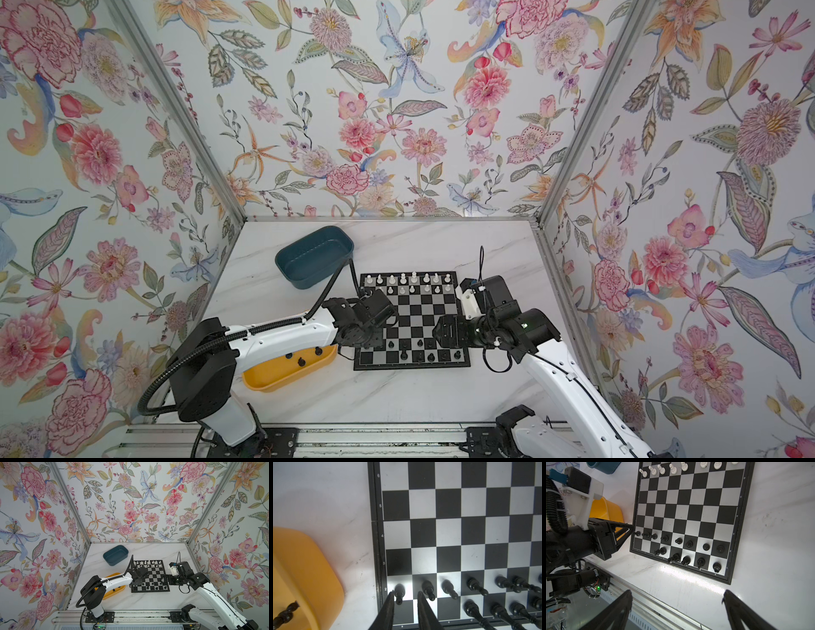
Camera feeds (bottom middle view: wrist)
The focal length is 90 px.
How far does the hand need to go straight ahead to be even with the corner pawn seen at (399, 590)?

0.029 meters

